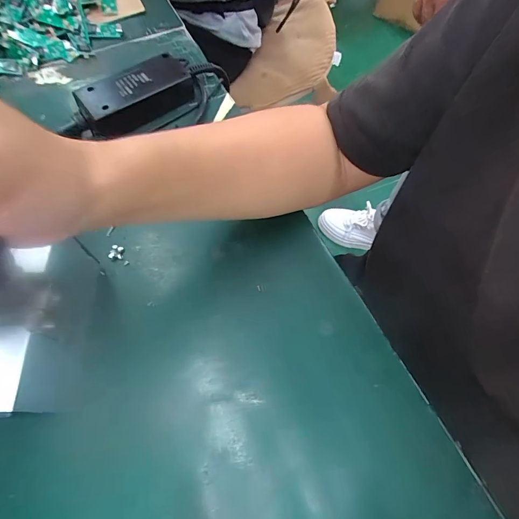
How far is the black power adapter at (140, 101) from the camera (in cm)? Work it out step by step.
Edges: (81, 115), (189, 70)
Actual span ≈ 12.7 cm
Span in the image = sqrt((189 - 81)^2 + (115 - 70)^2) = 117 px
Focal length ≈ 350 px
Distance from the camera = focal length * actual span / span in the image = 350 * 12.7 / 117 = 38.0 cm
